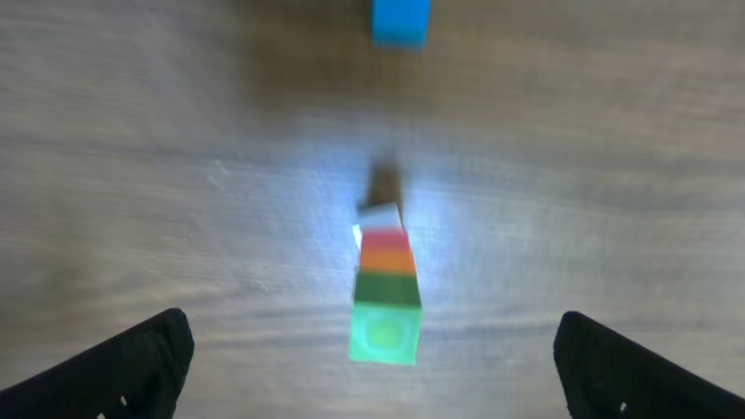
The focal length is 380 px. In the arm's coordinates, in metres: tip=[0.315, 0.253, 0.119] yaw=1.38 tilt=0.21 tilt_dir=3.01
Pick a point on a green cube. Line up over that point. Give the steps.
Green cube: pixel (387, 332)
Where the gripper would land: (377, 201)
Offset right in the image ≈ 0.005 m
Offset up in the image ≈ -0.025 m
Image right, in the arm's axes = (cos(yaw), sin(yaw)) = (cos(1.38), sin(1.38)) = (0.190, 0.982)
Image up, in the arm's axes = (-sin(yaw), cos(yaw)) = (-0.982, 0.190)
Move = offset right * image right + offset up * image up = 0.005 * (0.190, 0.982) + (-0.025) * (-0.982, 0.190) = (0.026, 0.000) m
Target = tip + move = (0.315, 0.253) + (0.026, 0.000) = (0.341, 0.253) m
Length of the move = sqrt(0.026^2 + 0.000^2) = 0.026 m
Lined up to begin with (within 0.02 m)? 0.026 >= 0.02, so no
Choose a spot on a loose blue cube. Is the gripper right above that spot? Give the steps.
Loose blue cube: pixel (401, 19)
Where the gripper would land: (377, 201)
Offset right in the image ≈ 0.007 m
Offset up in the image ≈ 0.093 m
Image right, in the arm's axes = (cos(yaw), sin(yaw)) = (cos(1.38), sin(1.38)) = (0.190, 0.982)
Image up, in the arm's axes = (-sin(yaw), cos(yaw)) = (-0.982, 0.190)
Move = offset right * image right + offset up * image up = 0.007 * (0.190, 0.982) + 0.093 * (-0.982, 0.190) = (-0.090, 0.025) m
Target = tip + move = (0.315, 0.253) + (-0.090, 0.025) = (0.225, 0.278) m
Length of the move = sqrt((-0.090)^2 + 0.025^2) = 0.093 m
Lined up (within 0.02 m)? 0.093 >= 0.02, so no
